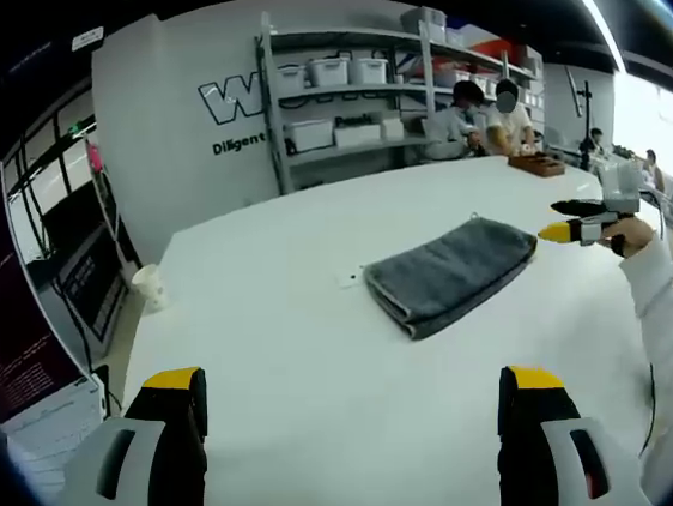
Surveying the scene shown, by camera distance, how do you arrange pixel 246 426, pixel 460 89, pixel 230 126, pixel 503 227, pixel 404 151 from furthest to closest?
1. pixel 404 151
2. pixel 230 126
3. pixel 460 89
4. pixel 503 227
5. pixel 246 426

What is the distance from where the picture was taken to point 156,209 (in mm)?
2100

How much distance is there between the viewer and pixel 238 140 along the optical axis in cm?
222.9

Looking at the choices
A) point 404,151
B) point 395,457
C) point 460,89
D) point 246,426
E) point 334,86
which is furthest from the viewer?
point 404,151

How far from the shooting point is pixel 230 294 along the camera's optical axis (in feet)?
1.63

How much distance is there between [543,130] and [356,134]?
3.97m

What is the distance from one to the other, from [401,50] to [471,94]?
152.5 centimetres

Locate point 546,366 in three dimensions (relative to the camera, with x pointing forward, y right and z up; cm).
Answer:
(23.7, 29.2, -15.7)

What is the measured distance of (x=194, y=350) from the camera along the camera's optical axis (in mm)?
371

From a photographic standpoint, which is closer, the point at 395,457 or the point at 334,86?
the point at 395,457

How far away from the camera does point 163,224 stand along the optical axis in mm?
2211

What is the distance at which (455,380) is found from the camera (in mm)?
267

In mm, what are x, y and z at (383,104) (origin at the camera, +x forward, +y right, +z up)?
(2592, 530, 1746)

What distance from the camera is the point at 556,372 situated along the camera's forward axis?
0.732ft

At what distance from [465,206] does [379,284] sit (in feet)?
1.61

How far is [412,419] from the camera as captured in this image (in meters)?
0.24

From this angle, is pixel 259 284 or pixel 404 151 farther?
pixel 404 151

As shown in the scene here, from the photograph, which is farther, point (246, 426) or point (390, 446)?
point (246, 426)

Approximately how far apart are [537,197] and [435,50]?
8.665 ft

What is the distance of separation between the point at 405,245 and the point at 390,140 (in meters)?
2.03

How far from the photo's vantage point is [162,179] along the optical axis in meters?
2.01

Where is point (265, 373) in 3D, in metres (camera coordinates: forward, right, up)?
(0.324, -0.104, -0.170)

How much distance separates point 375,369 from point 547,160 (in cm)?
164.6
